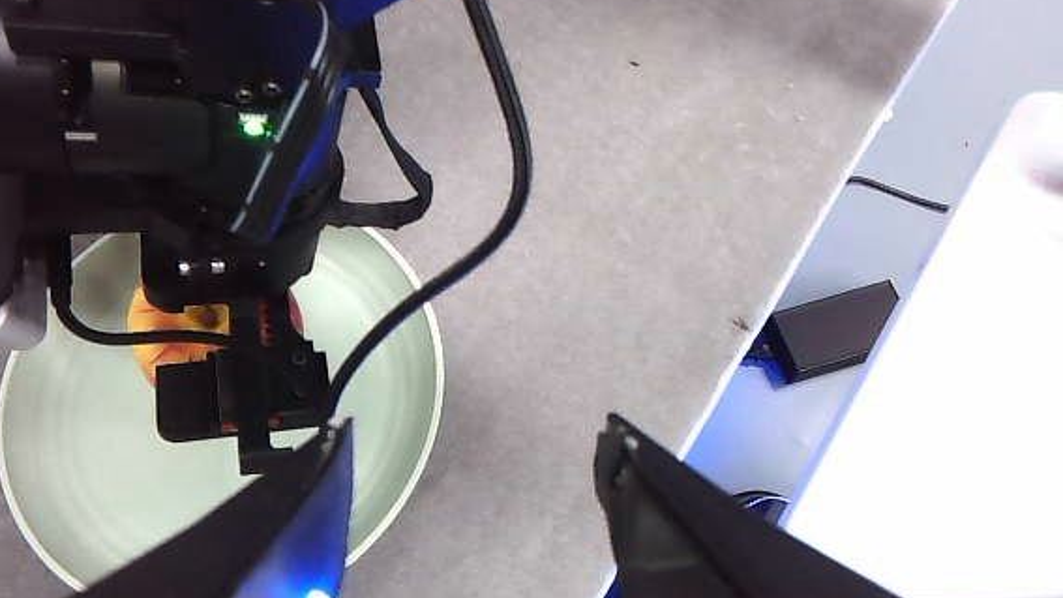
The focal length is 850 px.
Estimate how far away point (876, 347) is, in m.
0.404
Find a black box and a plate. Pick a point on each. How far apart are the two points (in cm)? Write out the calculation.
Black box: at (829, 328), depth: about 120.9 cm
Plate: at (398, 364), depth: about 41.2 cm
Gap across the image: about 53.8 cm
Depth gap = 120.9 - 41.2 = 79.7 cm
Straight-line distance = sqrt(gap across the image^2 + depth gap^2) = sqrt(53.8^2 + 79.7^2) = 96.2 cm
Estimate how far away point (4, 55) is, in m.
0.191
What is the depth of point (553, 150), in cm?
46.0
